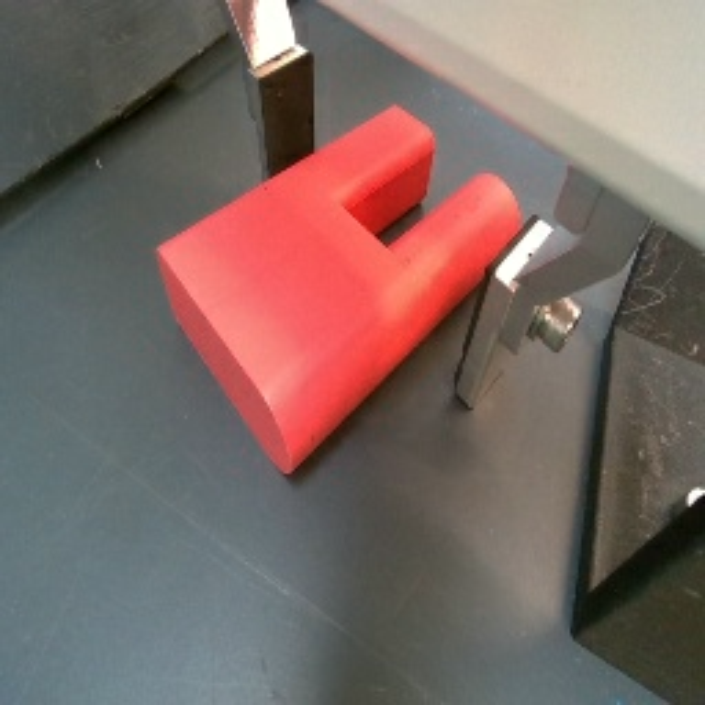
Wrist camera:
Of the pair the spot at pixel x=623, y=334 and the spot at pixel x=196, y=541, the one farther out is the spot at pixel x=623, y=334.
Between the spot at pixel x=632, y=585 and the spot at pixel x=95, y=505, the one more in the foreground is the spot at pixel x=632, y=585.
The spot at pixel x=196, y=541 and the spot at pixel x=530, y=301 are 9.4 centimetres apart.
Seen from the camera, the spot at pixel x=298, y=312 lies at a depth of 11.1 centimetres.
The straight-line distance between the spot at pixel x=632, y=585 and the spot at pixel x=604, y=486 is 3.3 centimetres.
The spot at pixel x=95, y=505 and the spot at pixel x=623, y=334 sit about 15.8 centimetres from each other.
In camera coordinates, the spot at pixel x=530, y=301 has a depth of 10.7 centimetres.
